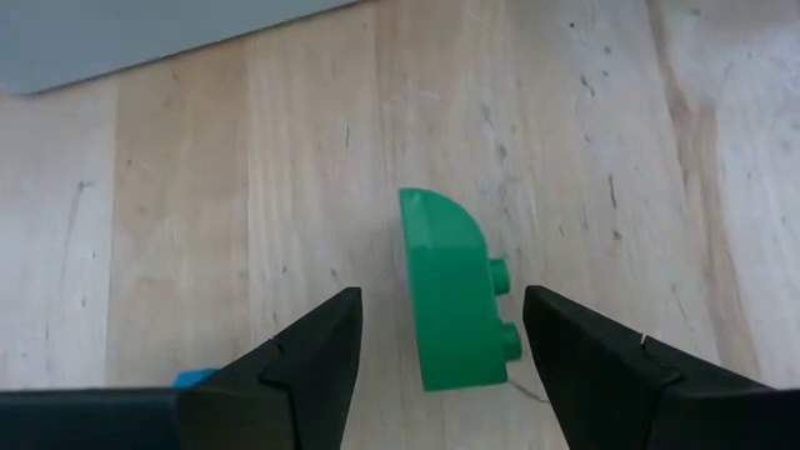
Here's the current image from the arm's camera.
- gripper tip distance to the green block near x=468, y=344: 0.016 m
